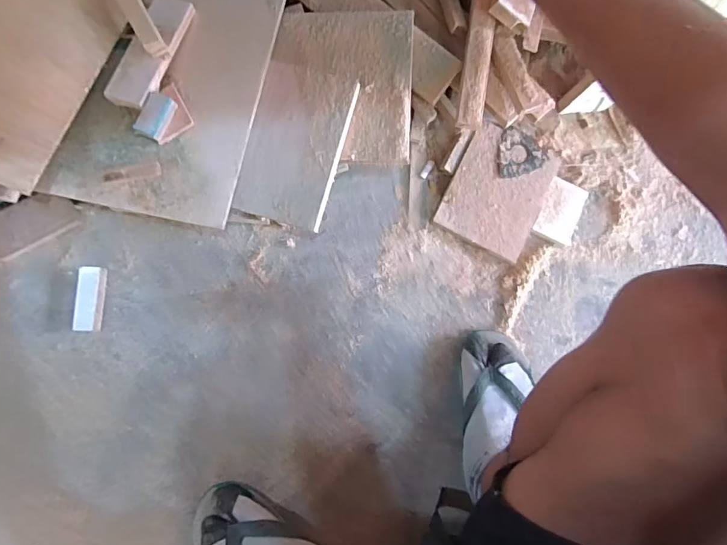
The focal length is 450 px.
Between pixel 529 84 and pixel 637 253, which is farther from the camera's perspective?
pixel 637 253

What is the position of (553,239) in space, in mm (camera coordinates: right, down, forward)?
(280, -48, 650)

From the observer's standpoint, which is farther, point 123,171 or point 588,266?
point 588,266

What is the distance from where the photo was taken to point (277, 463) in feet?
1.992

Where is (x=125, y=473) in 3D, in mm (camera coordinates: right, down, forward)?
(-303, 257, 597)

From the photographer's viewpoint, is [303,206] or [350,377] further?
[350,377]

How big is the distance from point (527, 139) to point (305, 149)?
0.332m

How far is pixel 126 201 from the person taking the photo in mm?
565

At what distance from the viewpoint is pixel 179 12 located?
0.569 meters

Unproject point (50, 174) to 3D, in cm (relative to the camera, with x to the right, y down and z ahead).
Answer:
(-38.8, -12.3, 58.3)

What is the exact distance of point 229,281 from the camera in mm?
625

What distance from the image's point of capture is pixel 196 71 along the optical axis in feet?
1.862

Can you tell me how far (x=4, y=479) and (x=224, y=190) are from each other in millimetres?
463

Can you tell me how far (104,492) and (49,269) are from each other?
0.974 ft

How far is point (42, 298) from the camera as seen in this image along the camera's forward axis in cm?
61.3

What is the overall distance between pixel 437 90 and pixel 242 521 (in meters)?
0.600

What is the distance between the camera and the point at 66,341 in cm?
61.0

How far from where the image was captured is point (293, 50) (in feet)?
1.855

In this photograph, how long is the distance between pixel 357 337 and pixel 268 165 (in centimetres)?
25.3

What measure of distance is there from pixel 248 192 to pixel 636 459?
18.37 inches

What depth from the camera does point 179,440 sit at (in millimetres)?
604
